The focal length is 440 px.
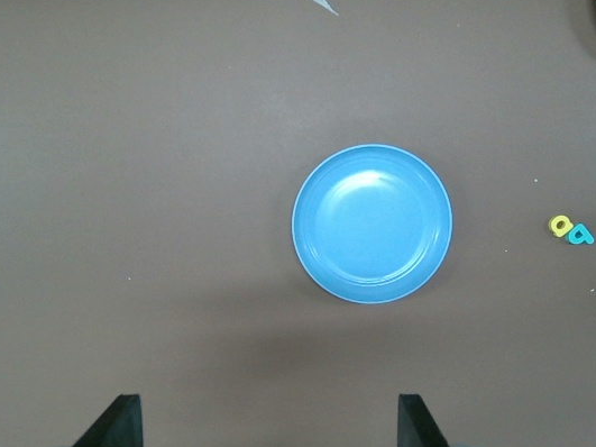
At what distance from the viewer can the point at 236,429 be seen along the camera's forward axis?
0.586 m

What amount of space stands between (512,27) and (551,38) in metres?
0.051

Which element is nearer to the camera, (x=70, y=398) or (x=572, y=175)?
(x=572, y=175)

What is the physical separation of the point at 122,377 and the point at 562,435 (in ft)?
1.987

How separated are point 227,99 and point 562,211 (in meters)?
0.451

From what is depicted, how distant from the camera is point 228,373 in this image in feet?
1.901

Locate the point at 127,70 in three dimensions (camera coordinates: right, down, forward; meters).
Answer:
(-0.214, -0.192, 0.551)

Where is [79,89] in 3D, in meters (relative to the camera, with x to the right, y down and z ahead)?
(-0.277, -0.170, 0.554)

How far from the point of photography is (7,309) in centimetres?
57.9

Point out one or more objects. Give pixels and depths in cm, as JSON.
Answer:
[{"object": "empty blue plate", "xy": [373, 222], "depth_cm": 55.3}]

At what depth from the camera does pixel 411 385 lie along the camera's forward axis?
1.888ft

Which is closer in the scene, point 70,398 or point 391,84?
point 391,84

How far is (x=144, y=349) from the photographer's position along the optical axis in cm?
58.0

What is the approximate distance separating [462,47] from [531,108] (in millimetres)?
115

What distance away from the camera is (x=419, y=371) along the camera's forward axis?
57.4 cm

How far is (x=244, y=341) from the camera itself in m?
0.576

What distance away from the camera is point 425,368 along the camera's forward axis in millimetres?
573
